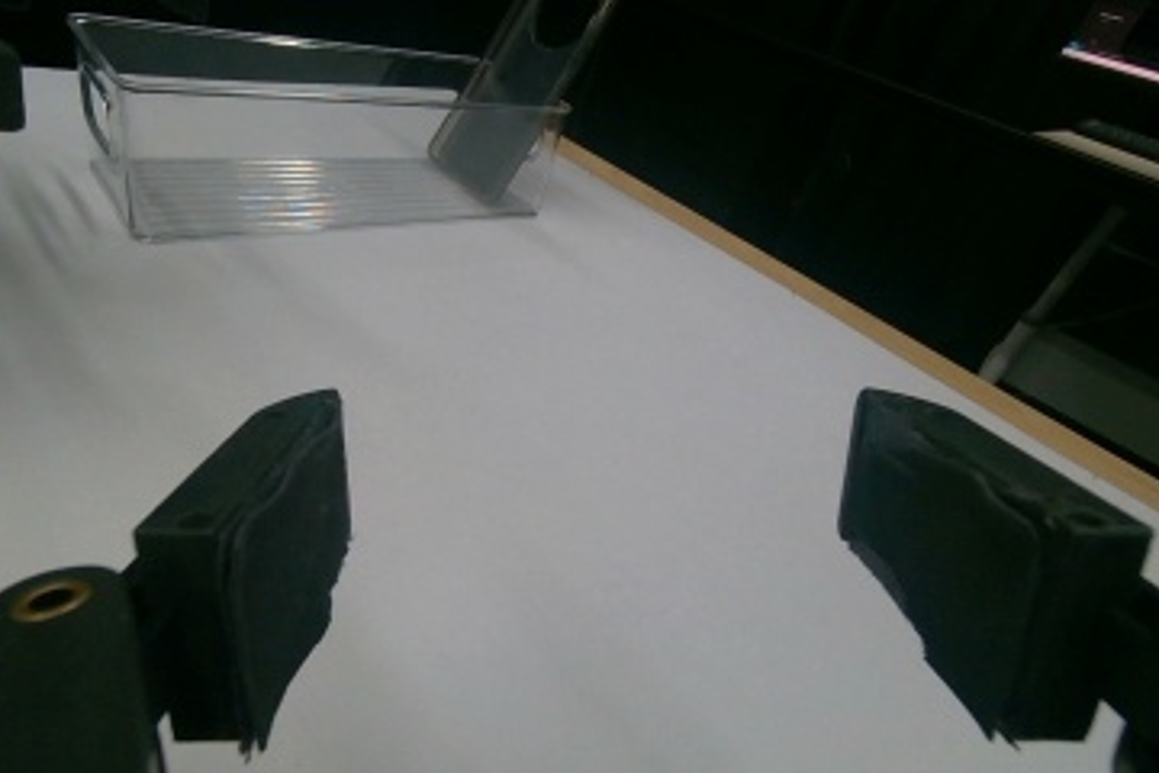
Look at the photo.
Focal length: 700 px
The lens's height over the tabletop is 18 centimeters.
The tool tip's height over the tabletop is 11 centimeters.
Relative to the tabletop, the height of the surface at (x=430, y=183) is 2 centimeters.
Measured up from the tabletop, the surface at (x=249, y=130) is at 6 centimeters.
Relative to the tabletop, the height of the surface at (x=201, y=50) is 7 centimeters.
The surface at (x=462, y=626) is 0 centimeters above the tabletop.
